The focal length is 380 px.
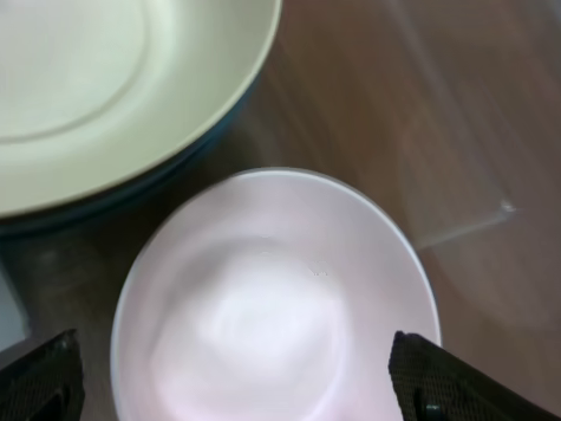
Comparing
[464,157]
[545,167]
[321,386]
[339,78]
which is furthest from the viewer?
[545,167]

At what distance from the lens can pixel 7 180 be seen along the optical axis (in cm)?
12.3

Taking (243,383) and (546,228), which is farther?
(546,228)

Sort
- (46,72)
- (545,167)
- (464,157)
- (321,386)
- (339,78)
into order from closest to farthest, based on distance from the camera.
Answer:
(46,72) < (321,386) < (339,78) < (464,157) < (545,167)

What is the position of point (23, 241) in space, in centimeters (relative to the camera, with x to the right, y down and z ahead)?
(-10.6, 1.3, 14.8)

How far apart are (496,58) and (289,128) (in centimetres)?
19.5

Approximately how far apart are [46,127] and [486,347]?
0.837 feet

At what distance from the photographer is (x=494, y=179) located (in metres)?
0.270

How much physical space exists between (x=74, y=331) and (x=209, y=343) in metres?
0.055

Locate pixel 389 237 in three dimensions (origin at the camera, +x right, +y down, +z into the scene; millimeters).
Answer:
(43, 11, 159)

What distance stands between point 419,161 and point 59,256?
0.209 metres

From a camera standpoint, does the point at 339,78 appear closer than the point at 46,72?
No

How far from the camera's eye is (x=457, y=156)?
0.261 m

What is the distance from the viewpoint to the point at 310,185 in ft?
0.518

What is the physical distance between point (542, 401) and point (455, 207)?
0.410ft

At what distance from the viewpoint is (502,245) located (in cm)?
25.9

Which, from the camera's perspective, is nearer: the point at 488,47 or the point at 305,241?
the point at 305,241

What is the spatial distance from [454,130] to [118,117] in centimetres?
21.6

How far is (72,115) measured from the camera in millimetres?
142

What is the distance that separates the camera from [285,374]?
0.168 m

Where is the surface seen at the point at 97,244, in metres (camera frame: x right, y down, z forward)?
(-0.079, 0.015, 0.160)

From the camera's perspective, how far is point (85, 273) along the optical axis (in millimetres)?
156

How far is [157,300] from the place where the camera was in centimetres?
14.6
